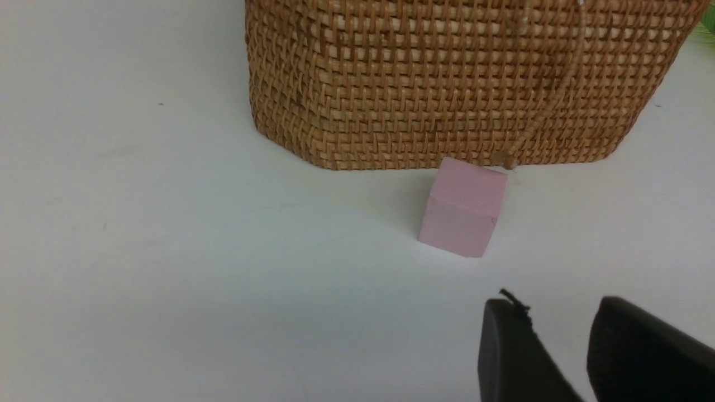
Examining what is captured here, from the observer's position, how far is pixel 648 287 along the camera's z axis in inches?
10.39

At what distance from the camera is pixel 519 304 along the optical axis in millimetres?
242

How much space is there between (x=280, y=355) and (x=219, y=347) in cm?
2.7

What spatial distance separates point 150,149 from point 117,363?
138 mm

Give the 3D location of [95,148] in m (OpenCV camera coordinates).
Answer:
(-0.155, -0.034, 0.297)

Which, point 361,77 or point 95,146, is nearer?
point 361,77

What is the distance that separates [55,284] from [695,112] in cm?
44.0

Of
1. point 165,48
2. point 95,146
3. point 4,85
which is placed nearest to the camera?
point 95,146

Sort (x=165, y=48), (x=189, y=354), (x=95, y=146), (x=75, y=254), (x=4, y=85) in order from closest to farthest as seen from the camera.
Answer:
1. (x=189, y=354)
2. (x=75, y=254)
3. (x=95, y=146)
4. (x=4, y=85)
5. (x=165, y=48)

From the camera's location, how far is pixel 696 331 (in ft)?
0.813

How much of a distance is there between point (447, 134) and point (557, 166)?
87 mm

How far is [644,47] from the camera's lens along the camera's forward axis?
271mm

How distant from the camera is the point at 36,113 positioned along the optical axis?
314 mm

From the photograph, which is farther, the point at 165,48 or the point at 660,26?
the point at 165,48

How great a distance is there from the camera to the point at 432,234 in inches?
10.35

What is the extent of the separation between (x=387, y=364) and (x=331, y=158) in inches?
4.99

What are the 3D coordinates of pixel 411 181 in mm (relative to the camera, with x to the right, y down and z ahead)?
(31, -15, 304)

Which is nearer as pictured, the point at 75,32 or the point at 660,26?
the point at 660,26

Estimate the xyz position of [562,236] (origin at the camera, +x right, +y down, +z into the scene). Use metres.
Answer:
(0.113, 0.016, 0.284)

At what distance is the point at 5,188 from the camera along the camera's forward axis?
0.885ft

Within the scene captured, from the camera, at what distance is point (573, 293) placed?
0.256 metres

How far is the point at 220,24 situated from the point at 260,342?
0.293 m

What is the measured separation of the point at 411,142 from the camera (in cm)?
29.2
